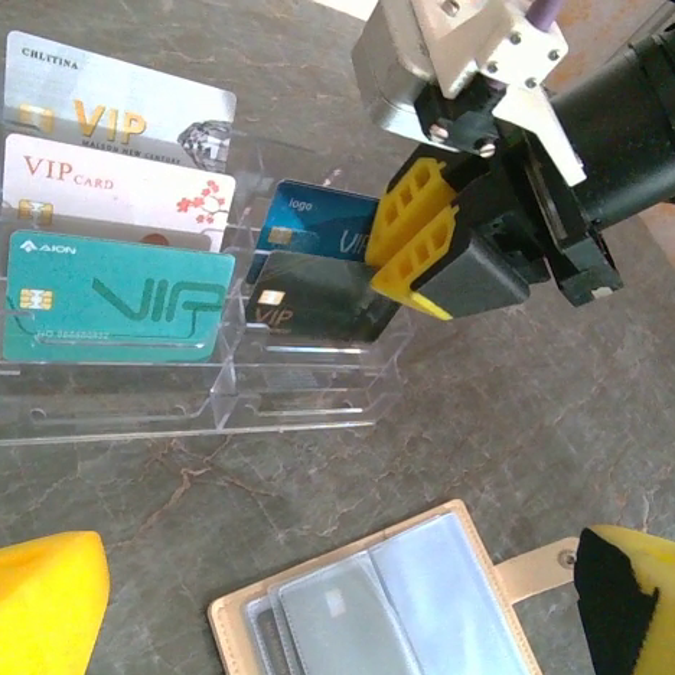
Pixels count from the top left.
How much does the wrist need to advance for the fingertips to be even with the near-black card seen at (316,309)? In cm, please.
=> approximately 19.8 cm
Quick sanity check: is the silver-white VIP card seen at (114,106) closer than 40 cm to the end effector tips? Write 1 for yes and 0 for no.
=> 1
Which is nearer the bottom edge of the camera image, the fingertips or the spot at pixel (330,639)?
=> the spot at pixel (330,639)
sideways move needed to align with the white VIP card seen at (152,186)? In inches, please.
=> left 2.9 in
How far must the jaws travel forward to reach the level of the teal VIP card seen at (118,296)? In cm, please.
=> approximately 14.6 cm
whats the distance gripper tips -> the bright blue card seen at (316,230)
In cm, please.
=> approximately 20.0 cm
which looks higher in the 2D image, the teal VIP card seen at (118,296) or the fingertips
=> the teal VIP card seen at (118,296)
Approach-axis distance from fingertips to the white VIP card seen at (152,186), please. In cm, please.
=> approximately 16.1 cm
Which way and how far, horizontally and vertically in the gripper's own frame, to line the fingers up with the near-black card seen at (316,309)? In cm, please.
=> left 1.1 cm; down 3.6 cm
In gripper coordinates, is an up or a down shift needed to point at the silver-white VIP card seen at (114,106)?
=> up
